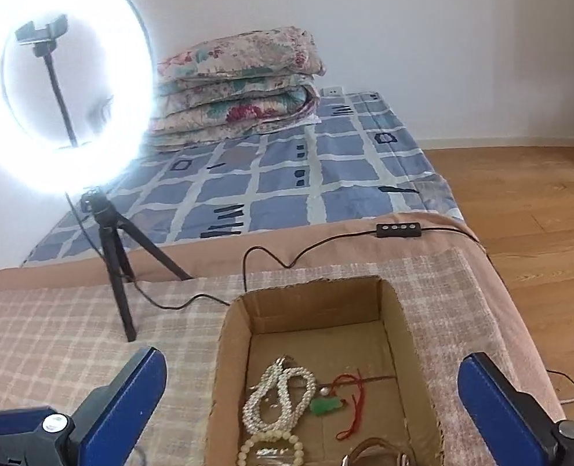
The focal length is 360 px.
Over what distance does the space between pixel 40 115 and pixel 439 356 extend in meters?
1.101

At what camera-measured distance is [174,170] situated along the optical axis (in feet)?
3.213

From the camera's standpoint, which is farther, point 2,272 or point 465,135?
point 465,135

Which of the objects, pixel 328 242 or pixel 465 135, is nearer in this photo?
pixel 328 242

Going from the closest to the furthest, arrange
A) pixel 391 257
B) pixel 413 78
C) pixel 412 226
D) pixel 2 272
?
pixel 391 257, pixel 412 226, pixel 2 272, pixel 413 78

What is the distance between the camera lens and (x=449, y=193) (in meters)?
0.624

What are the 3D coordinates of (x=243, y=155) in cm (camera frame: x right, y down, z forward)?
(-12.4, -21.8, 98.2)

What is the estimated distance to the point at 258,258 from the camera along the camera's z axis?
532 millimetres

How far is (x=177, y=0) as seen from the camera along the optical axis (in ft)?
4.142

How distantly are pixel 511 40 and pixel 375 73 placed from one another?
2.247ft

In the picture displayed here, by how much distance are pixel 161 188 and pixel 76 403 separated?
618 millimetres

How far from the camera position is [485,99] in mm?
1409

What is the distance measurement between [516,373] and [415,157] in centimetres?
60.6

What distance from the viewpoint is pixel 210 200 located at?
0.781 metres

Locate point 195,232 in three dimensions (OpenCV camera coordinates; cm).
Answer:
(-17.6, -0.2, 66.9)

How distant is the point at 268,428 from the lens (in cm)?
29.0

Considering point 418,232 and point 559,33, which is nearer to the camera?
point 418,232

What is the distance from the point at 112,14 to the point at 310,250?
407 mm

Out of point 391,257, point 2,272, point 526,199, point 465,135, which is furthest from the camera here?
point 465,135

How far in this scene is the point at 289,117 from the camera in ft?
3.591

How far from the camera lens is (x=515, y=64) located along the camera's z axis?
128.3 centimetres

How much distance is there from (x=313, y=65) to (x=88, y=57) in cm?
79.7

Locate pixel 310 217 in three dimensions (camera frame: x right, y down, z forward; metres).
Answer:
(0.042, -0.027, 0.636)
